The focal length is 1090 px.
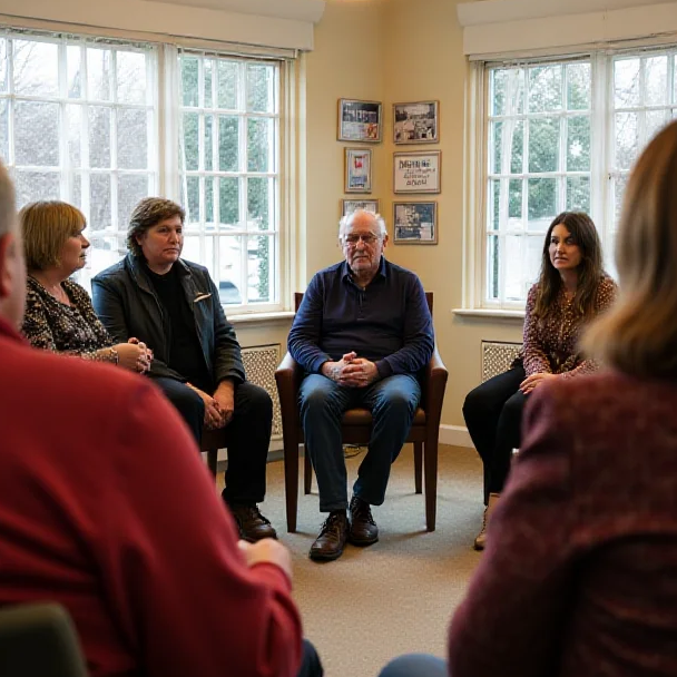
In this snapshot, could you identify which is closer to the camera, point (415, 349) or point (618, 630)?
point (618, 630)

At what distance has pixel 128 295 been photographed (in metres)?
4.20

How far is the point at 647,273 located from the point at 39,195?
164 inches

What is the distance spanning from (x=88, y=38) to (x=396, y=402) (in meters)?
2.27

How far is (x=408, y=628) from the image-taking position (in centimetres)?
335

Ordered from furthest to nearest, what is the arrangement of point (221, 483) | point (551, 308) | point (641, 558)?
point (221, 483)
point (551, 308)
point (641, 558)

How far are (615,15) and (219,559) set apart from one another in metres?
4.66

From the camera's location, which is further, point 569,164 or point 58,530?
point 569,164

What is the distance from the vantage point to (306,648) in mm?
1687

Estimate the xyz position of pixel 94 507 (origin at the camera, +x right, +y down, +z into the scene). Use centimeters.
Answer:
(-24, 17, 108)

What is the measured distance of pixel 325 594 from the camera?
12.0 ft

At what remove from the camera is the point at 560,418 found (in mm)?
1076

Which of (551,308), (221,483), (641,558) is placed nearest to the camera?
(641,558)

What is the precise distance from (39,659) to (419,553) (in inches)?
125

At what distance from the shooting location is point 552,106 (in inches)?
219

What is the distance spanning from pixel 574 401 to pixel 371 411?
10.3 ft

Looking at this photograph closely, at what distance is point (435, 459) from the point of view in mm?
4221

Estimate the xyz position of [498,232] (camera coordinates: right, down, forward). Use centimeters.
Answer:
(85, -57, 579)

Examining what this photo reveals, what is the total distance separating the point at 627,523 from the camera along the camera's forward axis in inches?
41.5

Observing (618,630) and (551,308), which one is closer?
(618,630)

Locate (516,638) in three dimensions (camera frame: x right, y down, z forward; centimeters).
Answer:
(18, 31, 113)

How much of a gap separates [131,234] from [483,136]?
2.30m

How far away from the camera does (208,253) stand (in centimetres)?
551
